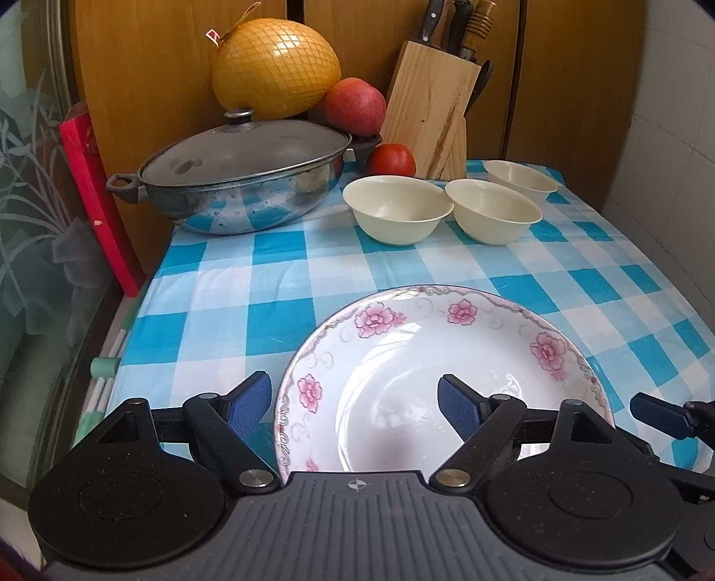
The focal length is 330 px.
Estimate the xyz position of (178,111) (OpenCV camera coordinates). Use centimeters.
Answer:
(-29.2, -31.3, 42.6)

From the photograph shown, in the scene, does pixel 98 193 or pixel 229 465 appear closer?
pixel 229 465

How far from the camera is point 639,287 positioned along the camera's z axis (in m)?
0.312

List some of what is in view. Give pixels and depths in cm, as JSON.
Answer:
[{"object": "blue-checked table", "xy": [276, 285], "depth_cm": 29.6}]

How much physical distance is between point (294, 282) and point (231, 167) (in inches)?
5.11

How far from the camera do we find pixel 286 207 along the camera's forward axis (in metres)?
0.334

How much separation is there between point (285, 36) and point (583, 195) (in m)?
0.741

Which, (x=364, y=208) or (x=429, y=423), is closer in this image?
(x=429, y=423)

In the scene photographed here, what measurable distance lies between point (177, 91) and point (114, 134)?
14.4cm

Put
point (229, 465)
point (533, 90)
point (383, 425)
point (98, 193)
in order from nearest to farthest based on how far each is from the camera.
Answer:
1. point (229, 465)
2. point (383, 425)
3. point (533, 90)
4. point (98, 193)

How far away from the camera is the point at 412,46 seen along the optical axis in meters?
0.352

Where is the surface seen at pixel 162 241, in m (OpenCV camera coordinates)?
(-0.401, -0.127, 0.601)

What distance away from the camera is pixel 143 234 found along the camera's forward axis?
57.8 centimetres

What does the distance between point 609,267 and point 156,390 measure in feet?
1.643

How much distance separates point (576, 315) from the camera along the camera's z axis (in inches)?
10.77

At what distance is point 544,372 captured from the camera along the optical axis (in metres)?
0.182

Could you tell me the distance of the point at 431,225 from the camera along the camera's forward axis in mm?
311

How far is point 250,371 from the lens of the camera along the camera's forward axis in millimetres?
226
